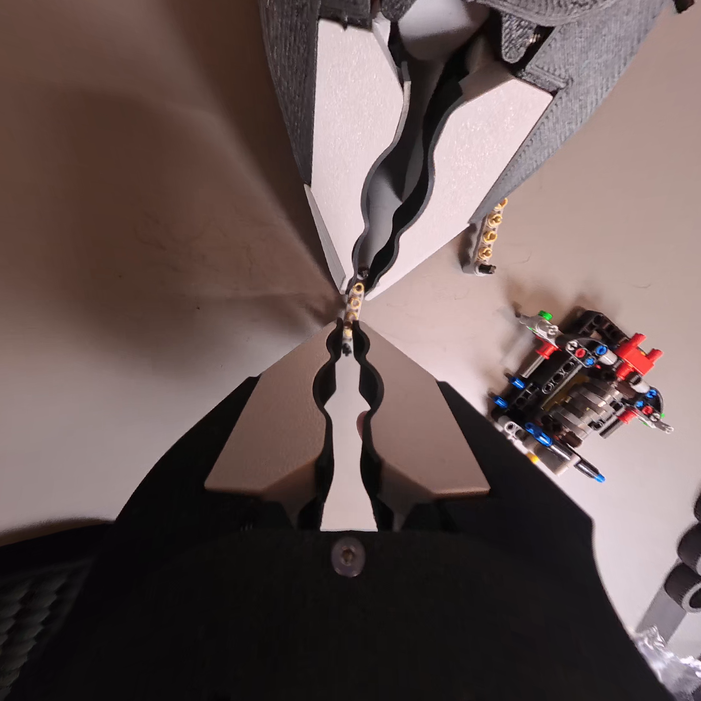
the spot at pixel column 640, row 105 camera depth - 15.0 centimeters
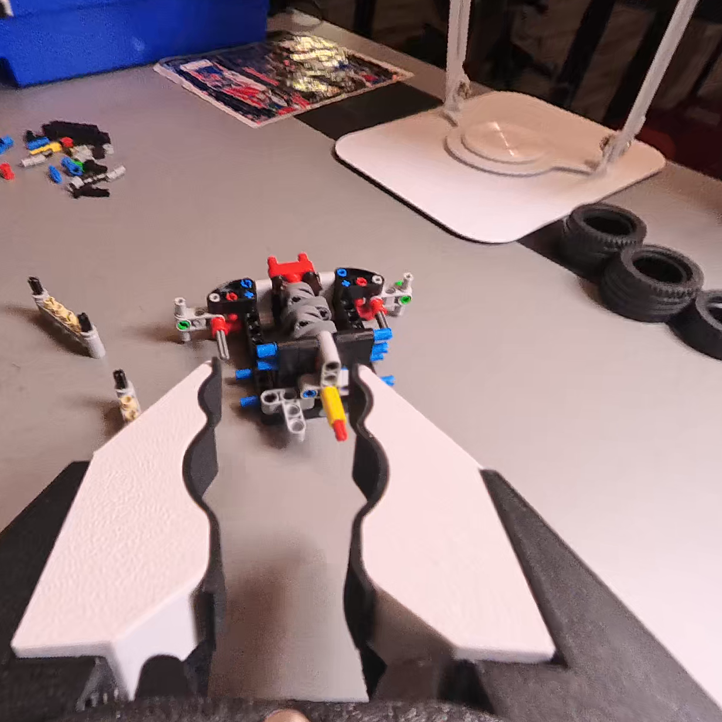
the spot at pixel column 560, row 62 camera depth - 243.1 centimeters
